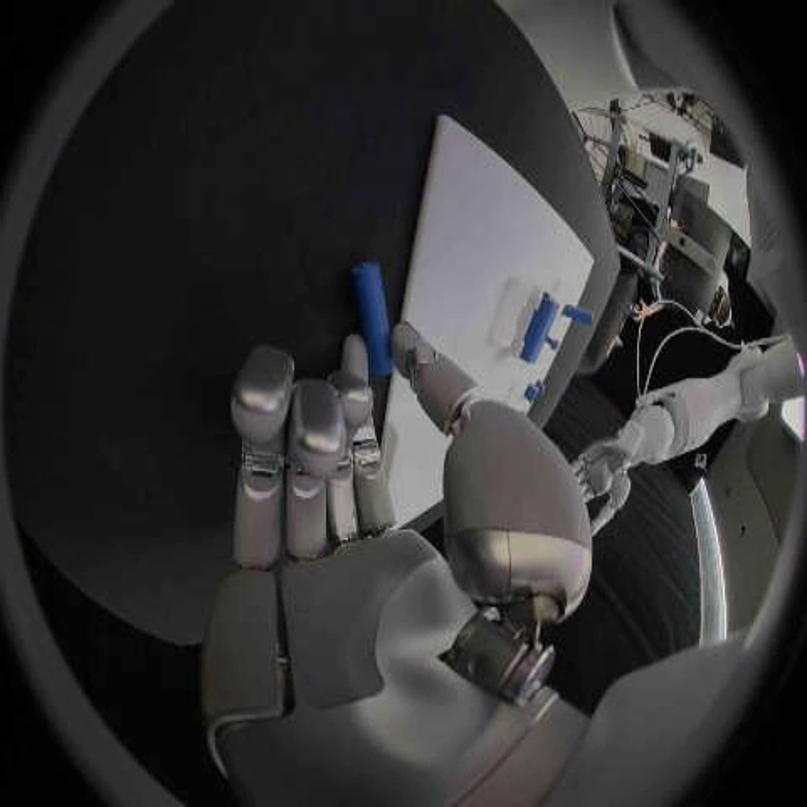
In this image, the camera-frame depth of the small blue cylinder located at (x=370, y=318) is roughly 0.12 metres.
